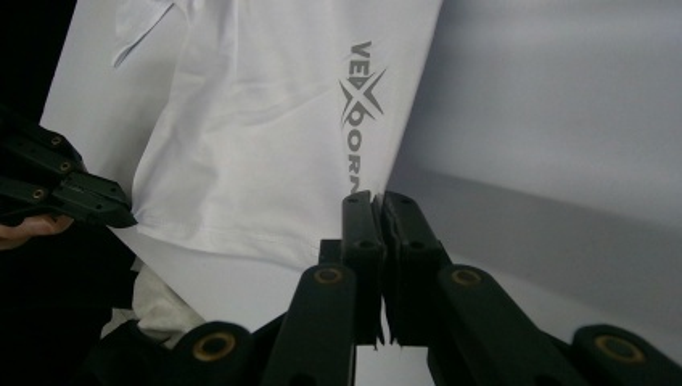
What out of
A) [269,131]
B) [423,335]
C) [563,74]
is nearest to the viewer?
[423,335]

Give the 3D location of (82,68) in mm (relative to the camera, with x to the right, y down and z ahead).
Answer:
(-334, -161, 449)

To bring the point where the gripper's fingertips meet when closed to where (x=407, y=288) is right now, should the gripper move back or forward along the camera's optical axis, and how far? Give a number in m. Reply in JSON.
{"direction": "back", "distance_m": 0.039}

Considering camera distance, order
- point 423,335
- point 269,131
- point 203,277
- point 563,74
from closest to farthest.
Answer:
point 423,335 < point 563,74 < point 269,131 < point 203,277

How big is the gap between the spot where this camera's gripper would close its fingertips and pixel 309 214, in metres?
0.045

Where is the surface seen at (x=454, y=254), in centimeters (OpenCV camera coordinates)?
(3.8, 2.1, 11.6)

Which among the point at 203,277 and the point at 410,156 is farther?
the point at 203,277

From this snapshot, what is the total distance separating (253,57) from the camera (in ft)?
0.679

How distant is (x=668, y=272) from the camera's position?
0.273 ft

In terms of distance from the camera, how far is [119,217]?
20.6 centimetres

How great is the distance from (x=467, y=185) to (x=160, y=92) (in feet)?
0.883

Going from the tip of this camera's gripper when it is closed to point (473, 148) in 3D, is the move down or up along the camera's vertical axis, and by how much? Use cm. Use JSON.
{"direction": "up", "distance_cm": 2.1}

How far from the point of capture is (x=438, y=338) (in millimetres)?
68

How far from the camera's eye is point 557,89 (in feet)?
0.344

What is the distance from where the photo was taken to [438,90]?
0.420 ft

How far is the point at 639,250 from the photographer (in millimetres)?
87

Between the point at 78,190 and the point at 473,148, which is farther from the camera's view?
the point at 78,190

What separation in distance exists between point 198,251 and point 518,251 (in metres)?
0.176

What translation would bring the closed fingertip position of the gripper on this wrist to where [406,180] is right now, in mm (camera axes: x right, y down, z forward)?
(13, -11, 7)

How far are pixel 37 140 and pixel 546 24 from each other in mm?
274

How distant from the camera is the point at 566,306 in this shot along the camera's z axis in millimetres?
94

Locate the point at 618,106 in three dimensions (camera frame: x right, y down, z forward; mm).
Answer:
(76, -23, 95)

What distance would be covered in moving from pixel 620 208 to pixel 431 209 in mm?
52

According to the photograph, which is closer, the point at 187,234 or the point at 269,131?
the point at 269,131

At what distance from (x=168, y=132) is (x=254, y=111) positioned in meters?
0.084

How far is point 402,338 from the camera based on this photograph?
0.250 feet

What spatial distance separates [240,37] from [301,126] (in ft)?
0.303
